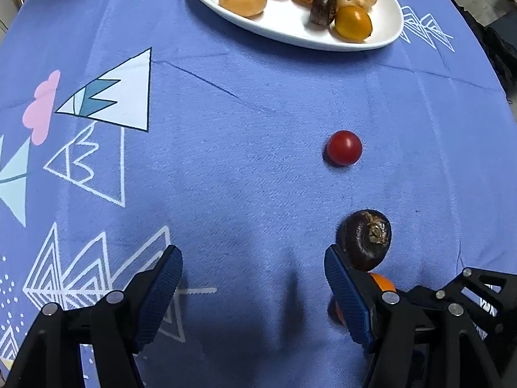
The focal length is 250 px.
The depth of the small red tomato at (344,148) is 170 millimetres.
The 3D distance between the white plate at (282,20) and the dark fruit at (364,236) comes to 214 millimetres.
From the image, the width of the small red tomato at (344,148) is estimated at 27 millimetres.
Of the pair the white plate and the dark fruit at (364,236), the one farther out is the white plate.
